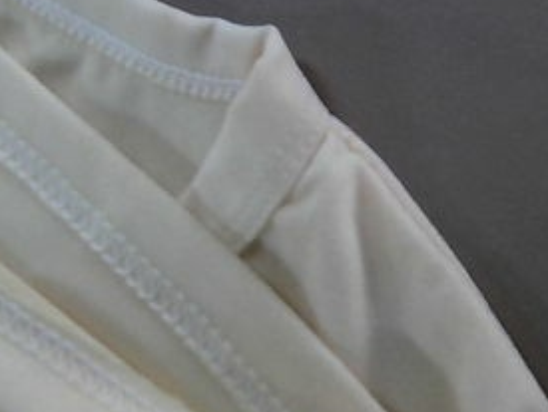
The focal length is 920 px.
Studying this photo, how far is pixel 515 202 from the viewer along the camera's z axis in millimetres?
168

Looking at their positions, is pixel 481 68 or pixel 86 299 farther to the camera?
pixel 86 299

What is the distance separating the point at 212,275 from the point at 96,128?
0.042 metres

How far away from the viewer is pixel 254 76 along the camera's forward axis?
7.13 inches

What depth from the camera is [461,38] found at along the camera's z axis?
0.173 m

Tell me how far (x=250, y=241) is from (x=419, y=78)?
0.152ft

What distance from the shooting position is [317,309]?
17.7 cm

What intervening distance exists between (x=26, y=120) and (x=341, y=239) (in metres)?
0.075

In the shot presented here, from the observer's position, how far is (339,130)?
0.179m

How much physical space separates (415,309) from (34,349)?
0.251ft

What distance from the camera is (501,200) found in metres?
0.169

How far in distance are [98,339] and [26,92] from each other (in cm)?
5.5

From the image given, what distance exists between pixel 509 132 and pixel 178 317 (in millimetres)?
74

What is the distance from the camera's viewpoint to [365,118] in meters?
0.180

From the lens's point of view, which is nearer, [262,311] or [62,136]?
[262,311]

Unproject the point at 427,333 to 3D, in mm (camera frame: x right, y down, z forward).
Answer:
(28, 24, 169)

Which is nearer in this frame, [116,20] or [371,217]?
[371,217]

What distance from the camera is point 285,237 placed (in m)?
0.180

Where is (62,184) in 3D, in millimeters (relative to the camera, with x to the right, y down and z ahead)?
(-44, -5, 201)

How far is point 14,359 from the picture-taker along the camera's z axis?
19.1 centimetres

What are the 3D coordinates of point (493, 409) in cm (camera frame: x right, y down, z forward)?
(3.9, 3.6, 16.3)
